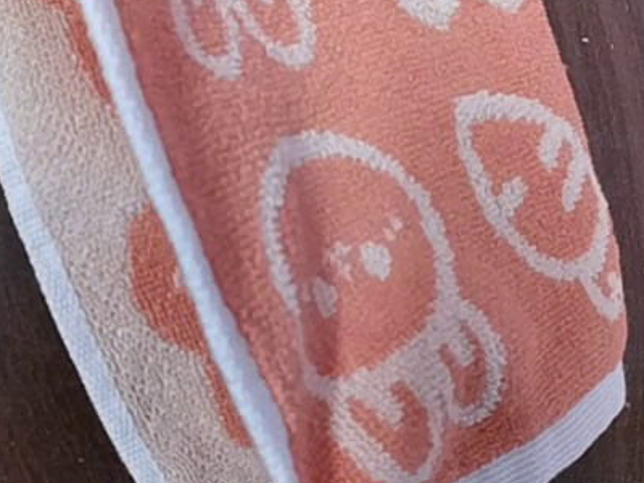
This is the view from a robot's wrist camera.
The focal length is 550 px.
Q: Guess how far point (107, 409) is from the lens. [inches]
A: 4.0 inches
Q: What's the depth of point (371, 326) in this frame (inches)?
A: 3.7 inches
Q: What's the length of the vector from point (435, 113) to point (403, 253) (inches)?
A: 1.3 inches
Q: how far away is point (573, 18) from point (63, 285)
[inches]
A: 6.1 inches
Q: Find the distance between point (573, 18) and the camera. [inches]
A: 5.7 inches
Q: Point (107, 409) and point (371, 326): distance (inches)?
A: 2.2 inches
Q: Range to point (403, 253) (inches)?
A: 4.0 inches
